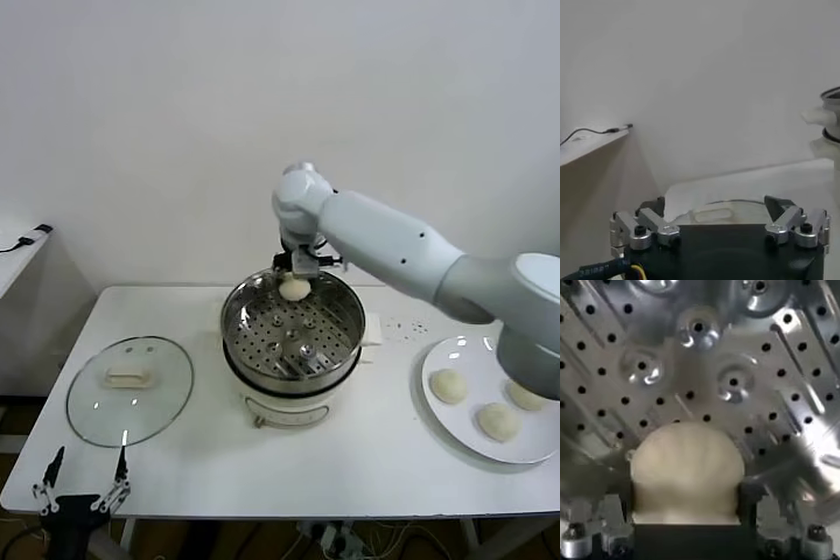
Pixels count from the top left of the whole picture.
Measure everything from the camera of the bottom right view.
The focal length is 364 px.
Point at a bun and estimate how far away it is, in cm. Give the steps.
Location: (685, 473)
Edges: (630, 473), (744, 473)
Apparent size = 744 - 630 = 114 px
Physical size ≈ 7.3 cm
Depth = focal length * physical size / apparent size = 364 * 7.3 / 114 = 23.3 cm
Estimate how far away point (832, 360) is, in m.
0.28
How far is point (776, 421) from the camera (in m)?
0.30
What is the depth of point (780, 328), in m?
0.27
